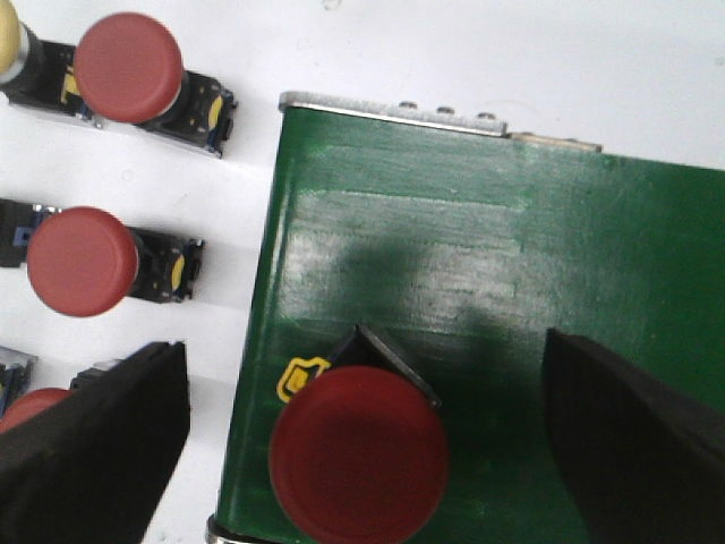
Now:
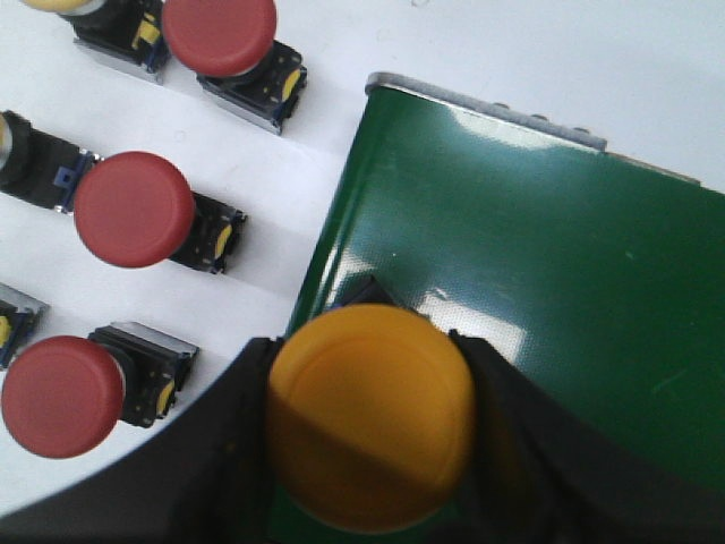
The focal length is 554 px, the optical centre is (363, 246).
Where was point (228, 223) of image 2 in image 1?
[179, 255]
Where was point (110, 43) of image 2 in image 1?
[40, 102]
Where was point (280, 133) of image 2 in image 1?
[220, 156]
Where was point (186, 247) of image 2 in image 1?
[145, 284]
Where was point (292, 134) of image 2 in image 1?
[232, 155]
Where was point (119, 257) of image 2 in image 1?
[76, 309]
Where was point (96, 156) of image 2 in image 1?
[52, 209]
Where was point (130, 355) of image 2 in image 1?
hidden
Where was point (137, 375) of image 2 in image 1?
hidden
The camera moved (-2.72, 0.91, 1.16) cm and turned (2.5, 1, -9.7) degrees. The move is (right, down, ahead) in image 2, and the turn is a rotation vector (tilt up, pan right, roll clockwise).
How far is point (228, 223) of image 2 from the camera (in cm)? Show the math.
Same point in image 1: (179, 255)
Lens distortion: small
Corrected for the turn = (179, 255) rotated by (-2.5, -1, 9.7) degrees = (167, 247)
Shift in x = 167 - 228 = -61 px
Pixels from centre = 167 - 363 = -196 px
Depth = (focal length × move right - pixels from centre × move ahead) / shift = (554 × (-2.72) - (-196) × 1.16) / (-61) = (-1506.88 - (-227.36)) / (-61) = -1279.52 / (-61) = 21.0 cm
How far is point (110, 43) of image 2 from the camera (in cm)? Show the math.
Same point in image 1: (40, 102)
Lens distortion: small
Corrected for the turn = (40, 102) rotated by (-2.5, -1, 9.7) degrees = (58, 73)
Shift in x = 58 - 110 = -52 px
Pixels from centre = 58 - 363 = -305 px
Depth = (focal length × move right - pixels from centre × move ahead) / shift = (554 × (-2.72) - (-305) × 1.16) / (-52) = (-1506.88 - (-353.8)) / (-52) = -1153.08 / (-52) = 22.2 cm
